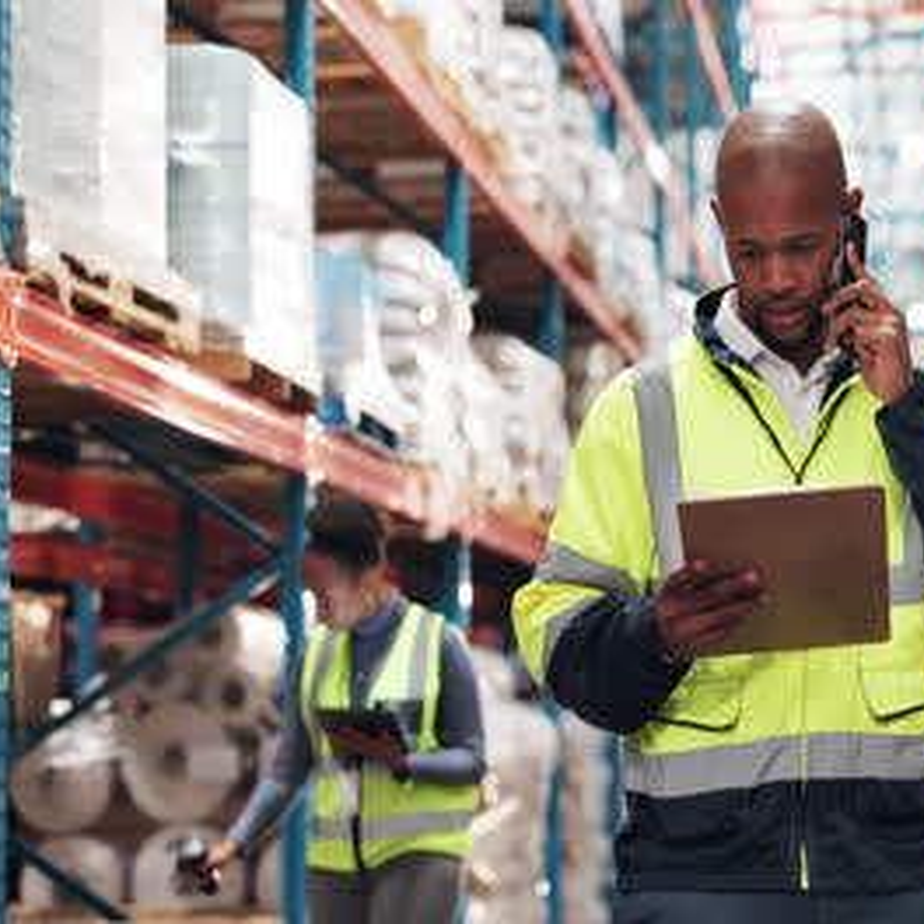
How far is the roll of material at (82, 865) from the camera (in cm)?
804.7
